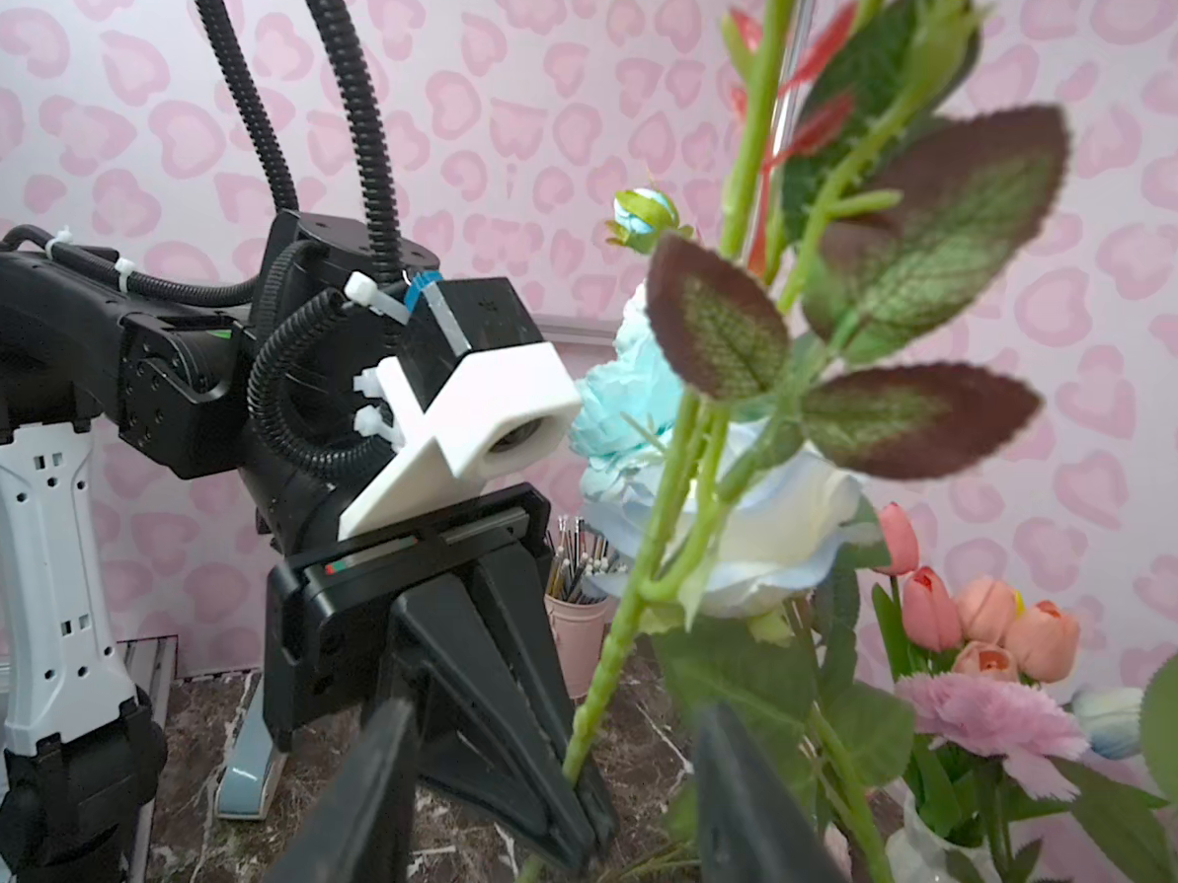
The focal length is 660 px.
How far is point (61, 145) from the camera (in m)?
0.645
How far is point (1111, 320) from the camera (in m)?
0.602
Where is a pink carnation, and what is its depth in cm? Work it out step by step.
Pixel: (1001, 719)
Edge pixels: (977, 754), (1016, 683)
Size in the image = √((1016 - 977)² + (754 - 683)²) = 81 px
True size ≈ 3.3 cm
Distance from the camera = focal length × true size / size in the image = 660 × 3.3 / 81 = 26.9 cm
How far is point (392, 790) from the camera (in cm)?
7.9
